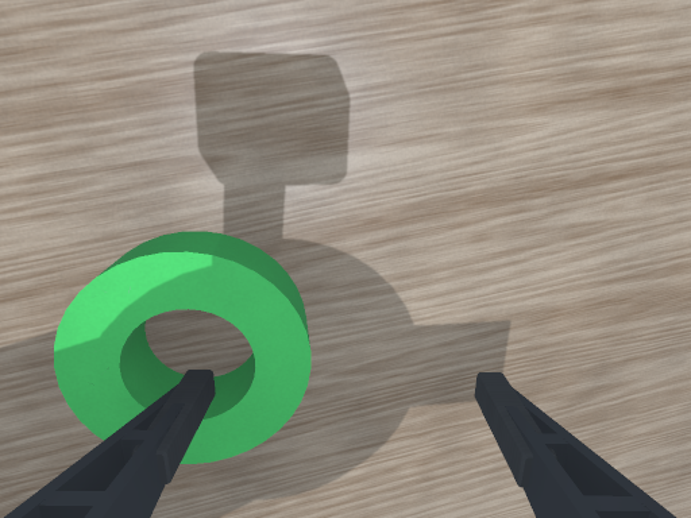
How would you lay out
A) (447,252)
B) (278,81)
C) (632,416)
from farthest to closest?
(632,416), (447,252), (278,81)

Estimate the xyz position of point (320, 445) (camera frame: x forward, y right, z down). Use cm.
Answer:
(13.6, -0.9, 6.4)

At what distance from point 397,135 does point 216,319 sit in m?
0.073

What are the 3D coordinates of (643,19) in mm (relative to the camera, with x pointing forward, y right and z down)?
(107, 80, -65)

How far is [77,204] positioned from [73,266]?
0.017 meters

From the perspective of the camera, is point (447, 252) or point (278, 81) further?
point (447, 252)

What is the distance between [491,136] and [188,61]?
81 millimetres

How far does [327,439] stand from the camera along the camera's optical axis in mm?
135

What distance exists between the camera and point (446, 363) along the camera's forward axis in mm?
133

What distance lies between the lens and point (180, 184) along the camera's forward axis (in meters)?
0.102

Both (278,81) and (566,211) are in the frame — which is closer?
(278,81)

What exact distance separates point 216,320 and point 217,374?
0.060 ft

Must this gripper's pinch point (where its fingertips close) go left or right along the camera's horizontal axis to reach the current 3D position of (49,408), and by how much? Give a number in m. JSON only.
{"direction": "left", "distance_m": 0.087}

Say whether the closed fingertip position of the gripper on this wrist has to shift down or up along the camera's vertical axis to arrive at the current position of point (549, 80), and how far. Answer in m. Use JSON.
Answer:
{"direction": "up", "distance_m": 0.083}

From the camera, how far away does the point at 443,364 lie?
0.133m

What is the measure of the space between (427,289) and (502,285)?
0.083ft

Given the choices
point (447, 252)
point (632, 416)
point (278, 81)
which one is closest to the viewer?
point (278, 81)

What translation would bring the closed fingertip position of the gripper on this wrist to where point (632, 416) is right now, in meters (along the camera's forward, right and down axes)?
(0.047, 0.112, 0.027)

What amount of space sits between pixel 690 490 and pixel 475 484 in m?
0.104

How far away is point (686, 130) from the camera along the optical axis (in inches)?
4.70

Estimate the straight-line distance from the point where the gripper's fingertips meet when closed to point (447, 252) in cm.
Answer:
4.9

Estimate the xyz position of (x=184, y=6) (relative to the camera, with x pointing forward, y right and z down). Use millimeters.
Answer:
(91, -37, -58)

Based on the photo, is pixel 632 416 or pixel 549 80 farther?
pixel 632 416

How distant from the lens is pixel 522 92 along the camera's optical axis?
0.356ft

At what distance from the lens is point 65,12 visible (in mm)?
88

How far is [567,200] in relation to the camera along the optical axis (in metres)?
0.121

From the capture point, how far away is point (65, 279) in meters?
0.106
